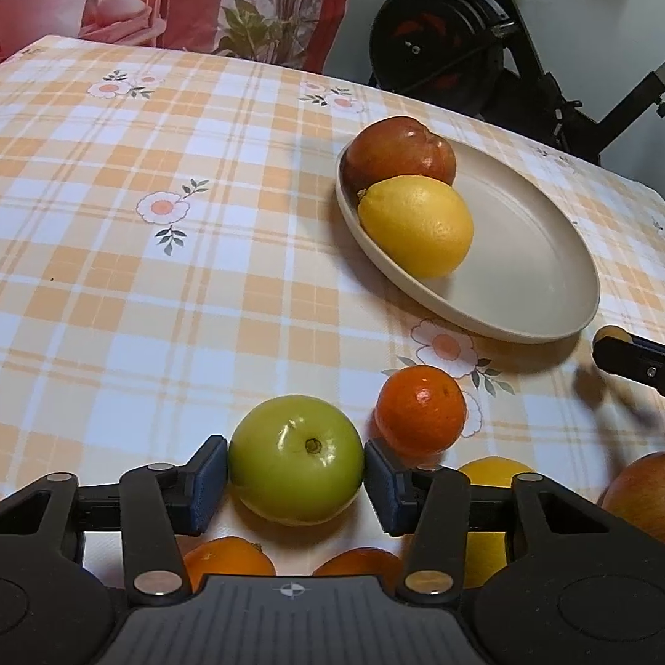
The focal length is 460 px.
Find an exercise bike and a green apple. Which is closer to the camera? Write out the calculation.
Exercise bike: pixel (438, 47), depth ≈ 112.6 cm
Green apple: pixel (294, 453), depth ≈ 13.5 cm
Depths: 13.5 < 112.6
Answer: green apple
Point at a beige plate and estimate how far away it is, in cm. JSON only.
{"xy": [526, 284], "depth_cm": 27.7}
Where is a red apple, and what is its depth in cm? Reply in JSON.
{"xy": [664, 495], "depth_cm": 15.0}
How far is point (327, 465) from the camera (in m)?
0.14
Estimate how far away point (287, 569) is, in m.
0.16
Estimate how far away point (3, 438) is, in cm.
16.0
